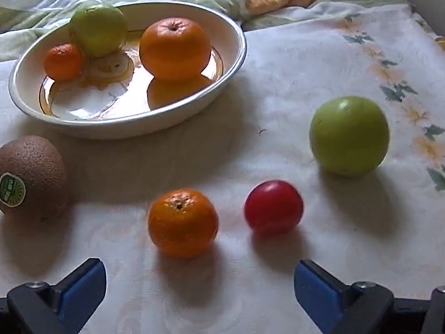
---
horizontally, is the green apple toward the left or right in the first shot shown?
Right
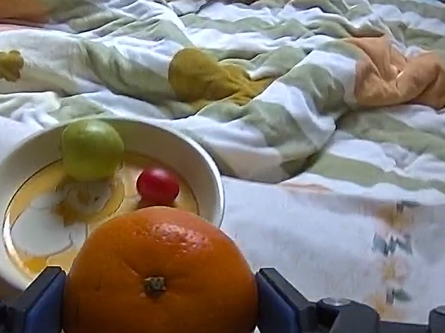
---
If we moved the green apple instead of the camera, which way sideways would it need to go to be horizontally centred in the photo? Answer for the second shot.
Right
